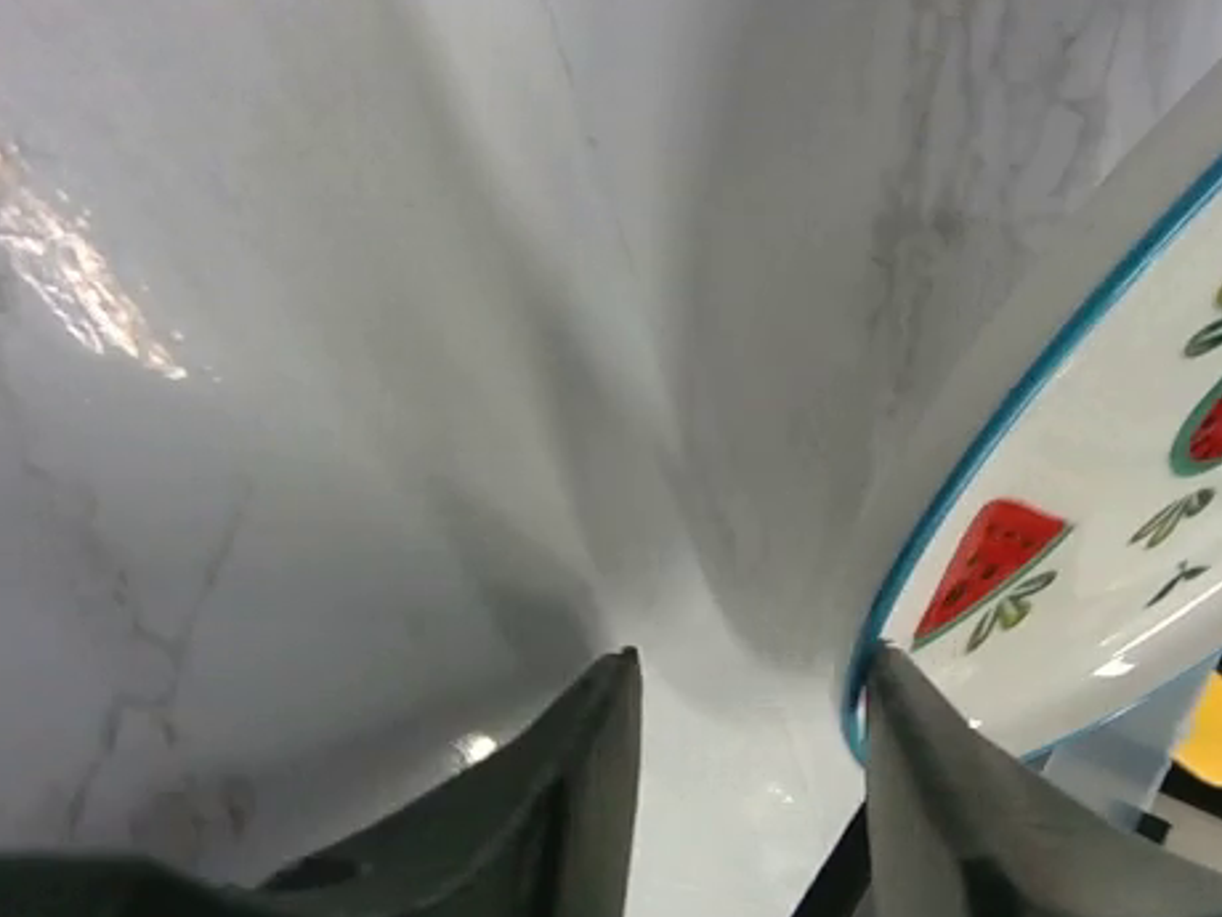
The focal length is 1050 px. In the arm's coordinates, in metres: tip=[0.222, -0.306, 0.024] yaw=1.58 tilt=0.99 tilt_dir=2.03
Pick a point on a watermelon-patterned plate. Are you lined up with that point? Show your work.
Watermelon-patterned plate: pixel (1202, 442)
Spot straight below the gripper: (643, 626)
Offset right in the image ≈ 0.090 m
Offset up in the image ≈ 0.012 m
Image right, in the arm's axes = (cos(yaw), sin(yaw)) = (cos(1.58), sin(1.58)) = (-0.009, 1.000)
Image up, in the arm's axes = (-sin(yaw), cos(yaw)) = (-1.000, -0.009)
Move = offset right × image right + offset up × image up = 0.090 × (-0.009, 1.000) + 0.012 × (-1.000, -0.009) = (-0.013, 0.090) m
Goal = tip + move = (0.222, -0.306) + (-0.013, 0.090) = (0.209, -0.216) m
Length of the move = √((-0.013)² + 0.090²) = 0.091 m
Lined up (within 0.02 m)? 0.091 ≥ 0.02, so no
